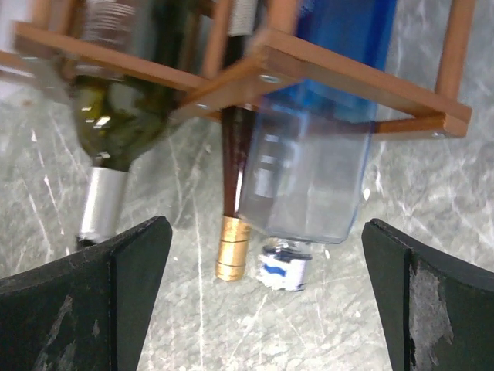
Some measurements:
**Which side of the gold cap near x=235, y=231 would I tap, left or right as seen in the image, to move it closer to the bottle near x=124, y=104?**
Right.

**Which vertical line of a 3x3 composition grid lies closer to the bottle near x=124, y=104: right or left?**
Left.

